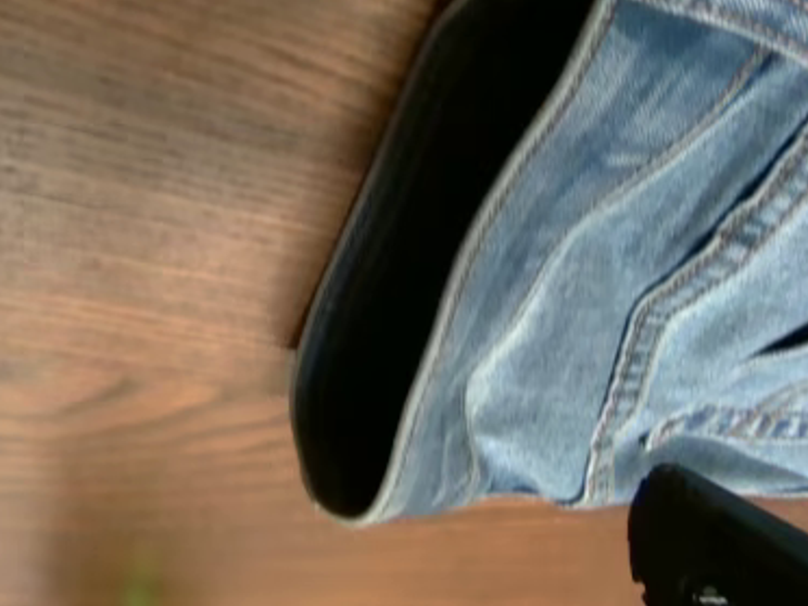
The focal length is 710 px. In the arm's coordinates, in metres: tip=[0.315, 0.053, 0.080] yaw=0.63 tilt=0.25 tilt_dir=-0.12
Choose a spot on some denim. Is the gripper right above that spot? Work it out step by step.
Denim: at (704, 305)
Going straight down, the gripper lands at: (230, 156)
Gap right in the picture ≈ 0.110 m
Gap up in the picture ≈ -0.029 m
Picture right, in the arm's axes = (cos(yaw), sin(yaw)) = (cos(0.63), sin(0.63)) = (0.808, 0.589)
Picture up, in the arm's axes = (-sin(yaw), cos(yaw)) = (-0.589, 0.808)
Move = gap right · picture right + gap up · picture up = 0.110 · (0.808, 0.589) + (-0.029) · (-0.589, 0.808) = (0.106, 0.041) m
New position = tip + move = (0.315, 0.053) + (0.106, 0.041) = (0.421, 0.094) m
Distance to move = √(0.106² + 0.041²) = 0.114 m
Lined up (within 0.02 m)? 0.114 ≥ 0.02, so no
